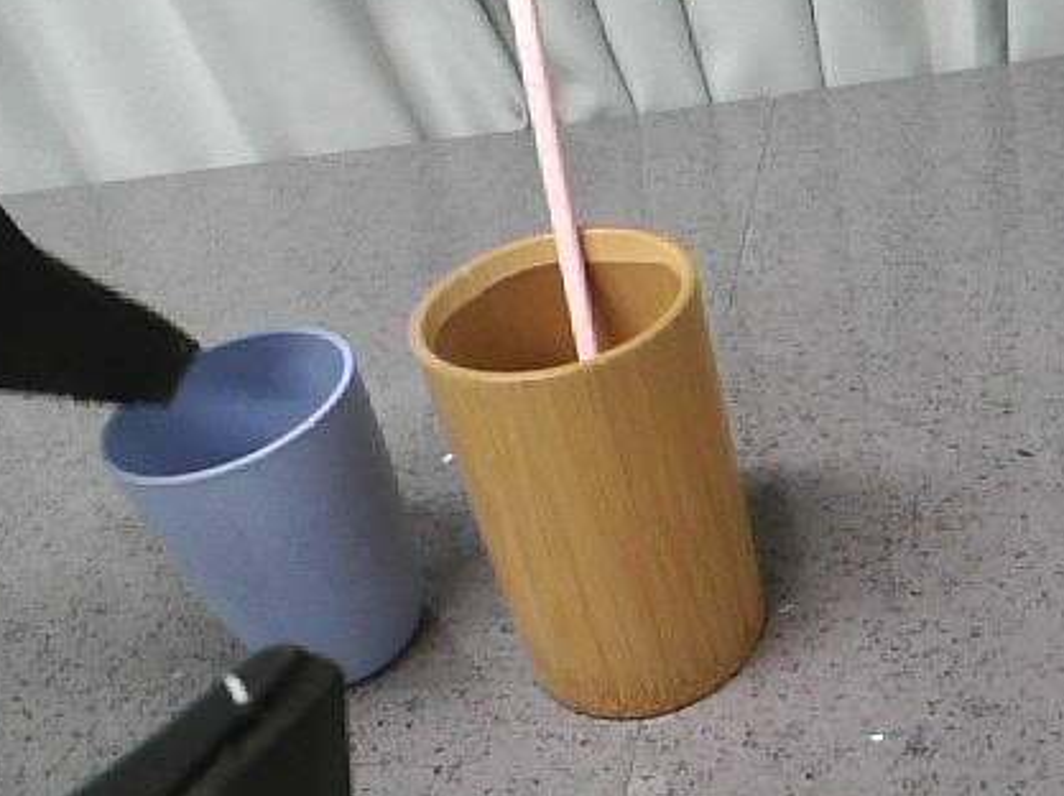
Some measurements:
> Please say whether the cup is too wide for gripper fingers that open to 6 in. True or false?
false
> Tell me which way the cup should move sideways to be centred in the frame.
right
